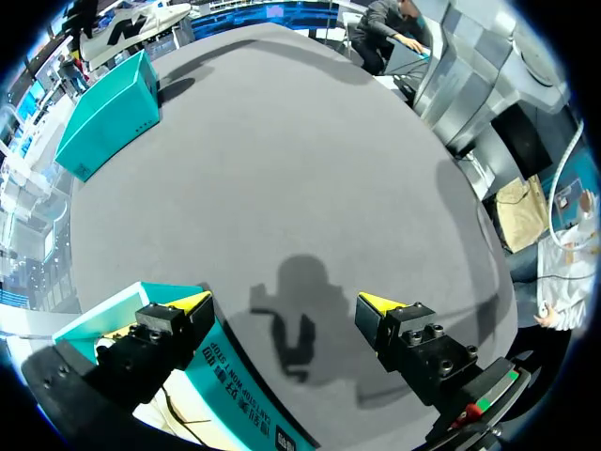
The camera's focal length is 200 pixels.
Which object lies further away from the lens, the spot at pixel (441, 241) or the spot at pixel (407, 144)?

the spot at pixel (407, 144)

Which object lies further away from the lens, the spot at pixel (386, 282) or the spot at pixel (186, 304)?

the spot at pixel (386, 282)

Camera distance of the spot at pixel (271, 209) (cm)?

about 30.5 cm

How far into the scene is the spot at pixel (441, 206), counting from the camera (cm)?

about 32.4 cm

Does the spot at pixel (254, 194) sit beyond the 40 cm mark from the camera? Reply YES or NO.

NO

